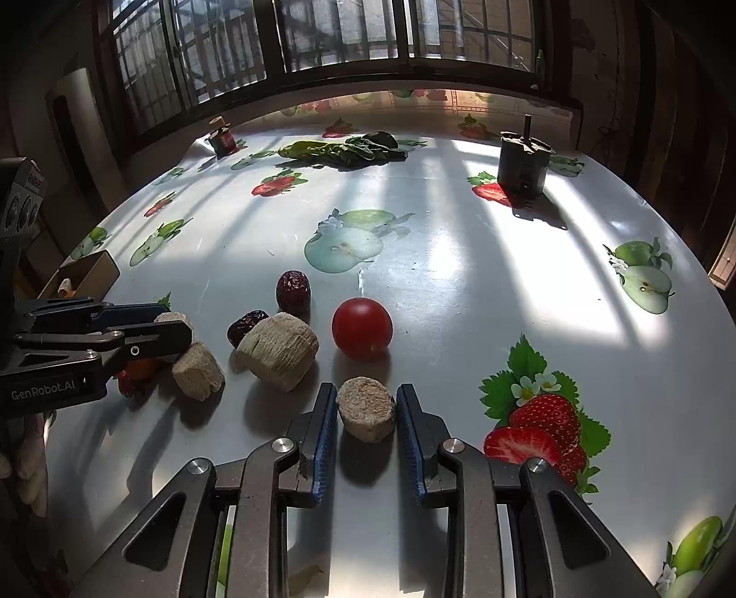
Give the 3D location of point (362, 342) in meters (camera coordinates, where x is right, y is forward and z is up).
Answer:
(0.000, 0.132, -0.011)

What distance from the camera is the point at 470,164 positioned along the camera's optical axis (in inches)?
12.31

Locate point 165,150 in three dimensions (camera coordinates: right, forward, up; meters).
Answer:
(-1.196, 1.170, 1.012)

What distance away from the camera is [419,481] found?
66 millimetres

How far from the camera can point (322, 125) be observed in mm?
497

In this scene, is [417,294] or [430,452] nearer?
[430,452]

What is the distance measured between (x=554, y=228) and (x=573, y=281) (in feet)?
0.245

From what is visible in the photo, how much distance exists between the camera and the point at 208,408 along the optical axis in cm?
13.4

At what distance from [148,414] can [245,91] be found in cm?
158.6

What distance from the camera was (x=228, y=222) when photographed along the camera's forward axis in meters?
0.267

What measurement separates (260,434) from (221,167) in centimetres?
53.0

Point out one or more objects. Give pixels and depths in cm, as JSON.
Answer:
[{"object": "small pale crumbly chunk", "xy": [366, 415], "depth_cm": 10.3}]

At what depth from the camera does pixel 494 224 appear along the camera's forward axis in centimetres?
21.6

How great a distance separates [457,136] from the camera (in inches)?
16.06

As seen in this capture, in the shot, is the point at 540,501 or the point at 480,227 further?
the point at 480,227

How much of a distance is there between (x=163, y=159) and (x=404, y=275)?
1895 mm

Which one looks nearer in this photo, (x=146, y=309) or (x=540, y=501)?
(x=540, y=501)

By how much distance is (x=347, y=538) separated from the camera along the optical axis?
0.296 ft
